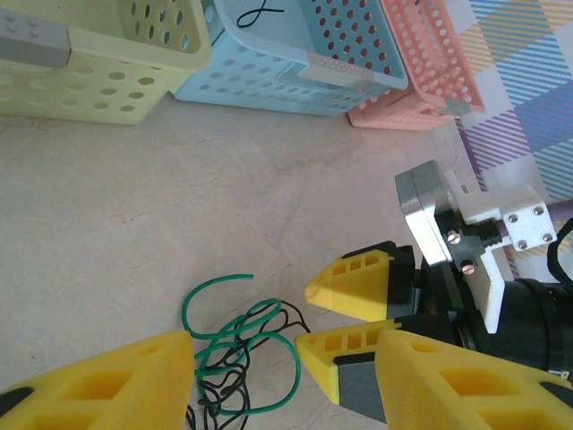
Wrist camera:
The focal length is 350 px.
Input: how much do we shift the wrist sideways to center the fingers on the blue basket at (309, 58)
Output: 18 mm right
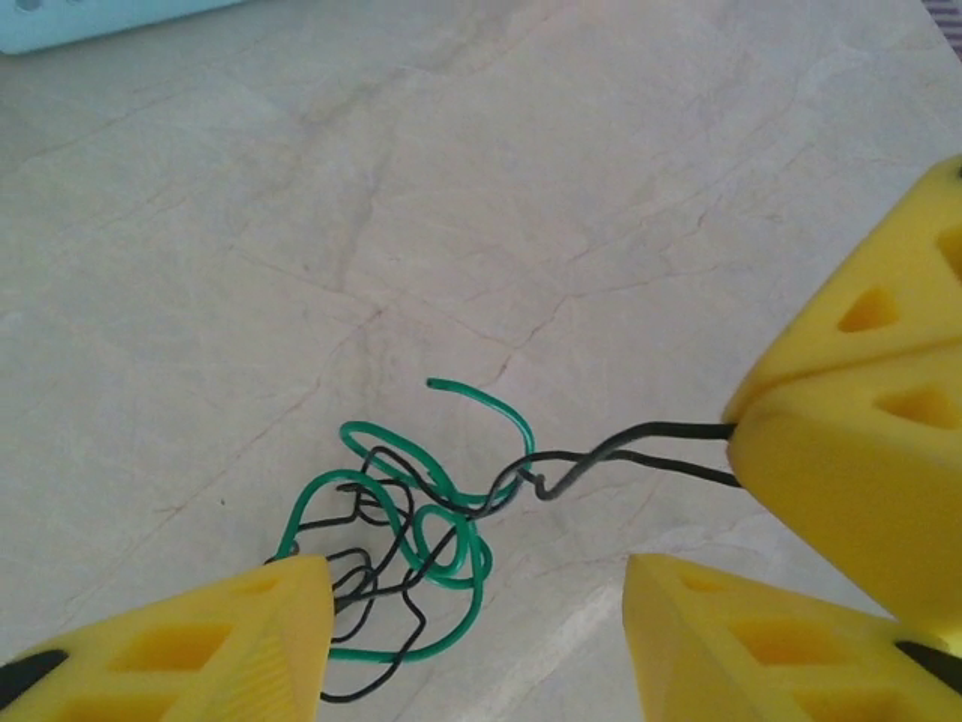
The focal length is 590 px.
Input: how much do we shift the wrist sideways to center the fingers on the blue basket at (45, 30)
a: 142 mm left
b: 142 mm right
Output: a
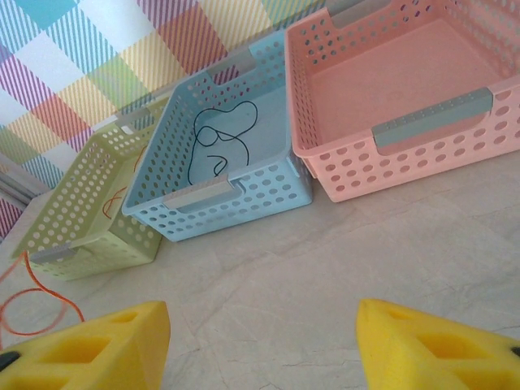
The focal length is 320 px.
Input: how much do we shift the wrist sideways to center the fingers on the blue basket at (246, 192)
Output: 12 mm left
